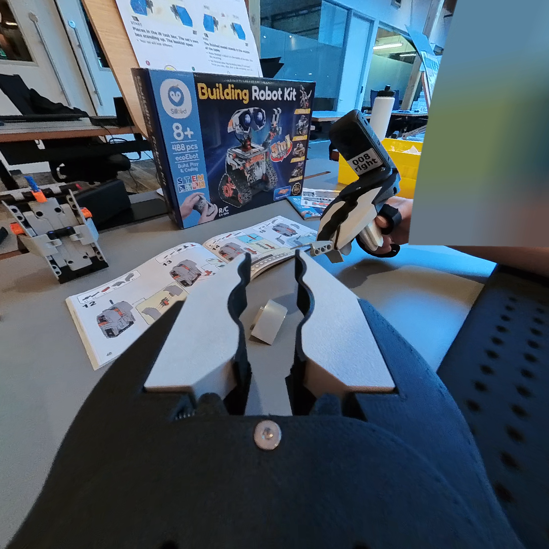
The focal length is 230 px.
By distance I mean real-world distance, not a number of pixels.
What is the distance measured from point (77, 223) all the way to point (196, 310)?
0.945ft

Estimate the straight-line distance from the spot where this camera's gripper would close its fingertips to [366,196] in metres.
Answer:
0.184

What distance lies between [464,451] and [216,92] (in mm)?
451

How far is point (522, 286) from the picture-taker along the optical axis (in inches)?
11.14

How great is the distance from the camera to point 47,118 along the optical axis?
4.620ft

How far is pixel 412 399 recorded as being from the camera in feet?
0.198

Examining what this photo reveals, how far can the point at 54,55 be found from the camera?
2827mm

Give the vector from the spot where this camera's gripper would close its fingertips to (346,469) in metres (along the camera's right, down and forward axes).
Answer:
(0.015, 0.052, -0.108)

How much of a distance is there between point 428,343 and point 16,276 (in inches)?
20.29

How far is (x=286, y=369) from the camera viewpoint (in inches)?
8.35

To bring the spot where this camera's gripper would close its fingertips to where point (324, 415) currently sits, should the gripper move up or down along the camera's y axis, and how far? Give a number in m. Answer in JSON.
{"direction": "down", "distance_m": 0.049}

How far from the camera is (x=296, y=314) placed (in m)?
0.267

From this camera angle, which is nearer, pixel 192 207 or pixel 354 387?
pixel 354 387

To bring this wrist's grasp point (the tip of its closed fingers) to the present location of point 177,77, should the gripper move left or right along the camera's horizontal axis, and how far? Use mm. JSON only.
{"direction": "left", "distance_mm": 129}

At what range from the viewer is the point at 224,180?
0.430 m

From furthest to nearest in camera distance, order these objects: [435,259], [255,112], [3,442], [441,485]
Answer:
1. [255,112]
2. [435,259]
3. [3,442]
4. [441,485]

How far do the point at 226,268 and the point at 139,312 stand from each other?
0.197m

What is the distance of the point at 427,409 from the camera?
58 millimetres

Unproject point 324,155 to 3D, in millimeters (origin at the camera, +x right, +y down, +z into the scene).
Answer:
(977, -2307, 4483)

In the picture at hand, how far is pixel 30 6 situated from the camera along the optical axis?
256.6 cm

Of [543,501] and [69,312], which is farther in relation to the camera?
[69,312]

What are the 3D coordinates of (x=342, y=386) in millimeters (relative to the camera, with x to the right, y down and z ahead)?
(19, 31, 63)

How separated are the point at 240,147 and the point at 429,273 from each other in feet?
1.232

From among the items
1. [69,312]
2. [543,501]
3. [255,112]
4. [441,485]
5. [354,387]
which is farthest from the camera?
[255,112]

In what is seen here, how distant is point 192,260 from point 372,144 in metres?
0.280

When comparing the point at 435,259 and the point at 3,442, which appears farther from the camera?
the point at 435,259

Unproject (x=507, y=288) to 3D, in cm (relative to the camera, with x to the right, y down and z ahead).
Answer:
(28.2, 1.7, 27.9)
